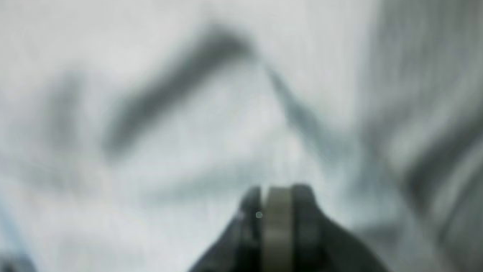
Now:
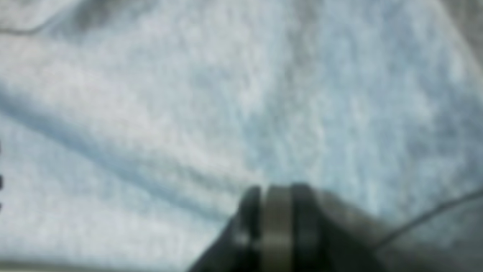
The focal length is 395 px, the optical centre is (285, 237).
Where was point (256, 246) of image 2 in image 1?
on the gripper
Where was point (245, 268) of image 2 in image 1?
on the gripper
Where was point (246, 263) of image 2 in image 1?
on the gripper
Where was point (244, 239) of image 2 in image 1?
on the gripper
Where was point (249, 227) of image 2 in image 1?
on the gripper
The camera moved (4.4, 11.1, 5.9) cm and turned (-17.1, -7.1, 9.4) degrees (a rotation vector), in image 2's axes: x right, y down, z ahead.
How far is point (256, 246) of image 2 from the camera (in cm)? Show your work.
Match in image 1: it moves with the camera, so can't triangulate
Estimated depth ≈ 9.2 cm
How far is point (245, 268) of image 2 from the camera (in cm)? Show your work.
Match in image 1: it moves with the camera, so can't triangulate
Estimated depth ≈ 9.4 cm
